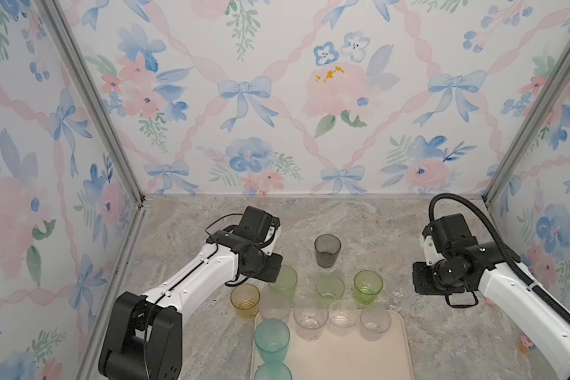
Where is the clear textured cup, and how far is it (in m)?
(343, 315), 0.950 m
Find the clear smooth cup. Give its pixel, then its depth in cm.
(310, 316), 95.5 cm
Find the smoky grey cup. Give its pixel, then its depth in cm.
(327, 246), 110.8 cm
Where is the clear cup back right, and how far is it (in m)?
(383, 262), 1.084 m
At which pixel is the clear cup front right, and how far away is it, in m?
(401, 295), 0.999 m
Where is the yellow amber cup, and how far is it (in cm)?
(245, 298), 99.4 cm
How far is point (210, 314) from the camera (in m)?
0.97
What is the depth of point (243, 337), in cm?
93.2
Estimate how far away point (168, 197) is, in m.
1.25
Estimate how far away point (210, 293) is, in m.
0.59
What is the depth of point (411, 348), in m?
0.91
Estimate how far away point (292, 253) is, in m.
1.10
